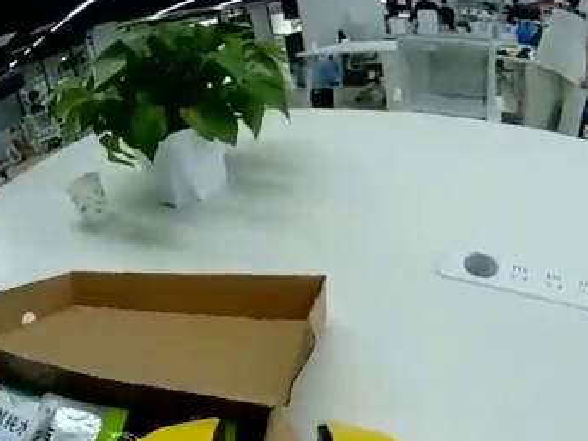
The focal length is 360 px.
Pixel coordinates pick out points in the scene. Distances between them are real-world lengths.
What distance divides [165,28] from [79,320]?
39.5 cm

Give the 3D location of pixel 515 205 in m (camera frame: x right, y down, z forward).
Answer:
(0.313, -0.029, 0.446)

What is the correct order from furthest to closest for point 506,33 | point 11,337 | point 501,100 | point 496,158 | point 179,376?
point 506,33 > point 501,100 > point 496,158 > point 11,337 > point 179,376

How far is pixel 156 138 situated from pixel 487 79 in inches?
59.83

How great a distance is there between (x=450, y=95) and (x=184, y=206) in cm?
144.1

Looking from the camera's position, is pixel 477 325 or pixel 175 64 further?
pixel 175 64

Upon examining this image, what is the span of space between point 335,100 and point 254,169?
358.7 centimetres

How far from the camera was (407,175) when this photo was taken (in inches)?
22.07

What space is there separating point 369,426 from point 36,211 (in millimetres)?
872

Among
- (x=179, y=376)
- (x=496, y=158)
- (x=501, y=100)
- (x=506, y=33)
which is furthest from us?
(x=506, y=33)

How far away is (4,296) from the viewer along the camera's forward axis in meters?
0.27

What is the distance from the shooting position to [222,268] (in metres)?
0.42

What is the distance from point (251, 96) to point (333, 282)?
1.039 ft

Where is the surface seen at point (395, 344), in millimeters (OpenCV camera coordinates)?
(87, 103, 287)

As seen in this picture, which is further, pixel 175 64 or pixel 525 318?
pixel 175 64

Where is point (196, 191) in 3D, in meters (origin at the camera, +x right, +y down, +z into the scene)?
(-0.159, -0.049, 0.576)

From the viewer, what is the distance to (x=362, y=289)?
352mm

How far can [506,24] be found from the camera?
13.835 ft

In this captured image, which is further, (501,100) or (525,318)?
(501,100)

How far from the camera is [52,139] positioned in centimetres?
425.8

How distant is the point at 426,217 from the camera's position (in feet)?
1.48

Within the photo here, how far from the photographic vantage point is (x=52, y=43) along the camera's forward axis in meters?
4.54

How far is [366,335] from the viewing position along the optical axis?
301 mm
